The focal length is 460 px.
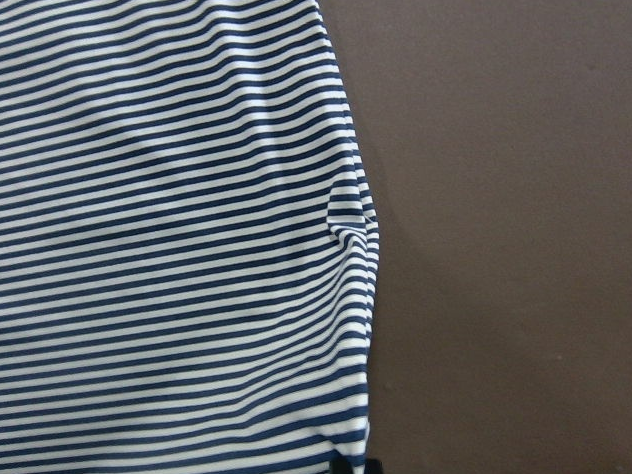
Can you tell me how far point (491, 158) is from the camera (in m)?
0.210

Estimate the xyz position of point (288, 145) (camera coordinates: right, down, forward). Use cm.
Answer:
(-1.3, -4.3, 21.9)

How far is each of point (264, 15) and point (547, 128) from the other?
0.143 meters

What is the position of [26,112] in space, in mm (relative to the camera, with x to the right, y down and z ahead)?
(-150, -65, 239)

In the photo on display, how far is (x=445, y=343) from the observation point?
211mm

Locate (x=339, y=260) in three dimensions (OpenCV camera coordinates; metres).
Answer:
(0.011, 0.011, 0.208)

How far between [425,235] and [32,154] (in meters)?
0.202

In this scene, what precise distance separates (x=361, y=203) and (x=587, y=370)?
0.407 feet

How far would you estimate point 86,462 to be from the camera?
22.1cm

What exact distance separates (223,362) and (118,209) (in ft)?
0.299

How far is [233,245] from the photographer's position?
22.1 cm

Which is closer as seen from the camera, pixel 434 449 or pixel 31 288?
pixel 434 449

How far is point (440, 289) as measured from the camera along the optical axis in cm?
21.2

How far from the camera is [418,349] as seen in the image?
0.698ft

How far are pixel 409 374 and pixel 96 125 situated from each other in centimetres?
19.4

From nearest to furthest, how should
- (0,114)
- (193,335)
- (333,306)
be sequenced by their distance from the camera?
(333,306), (193,335), (0,114)

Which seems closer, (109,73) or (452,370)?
(452,370)

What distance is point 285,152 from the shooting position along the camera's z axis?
0.219 meters

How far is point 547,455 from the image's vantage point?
205mm

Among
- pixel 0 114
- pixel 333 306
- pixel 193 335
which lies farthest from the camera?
pixel 0 114

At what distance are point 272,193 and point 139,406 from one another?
12.0 centimetres

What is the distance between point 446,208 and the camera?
0.696 feet
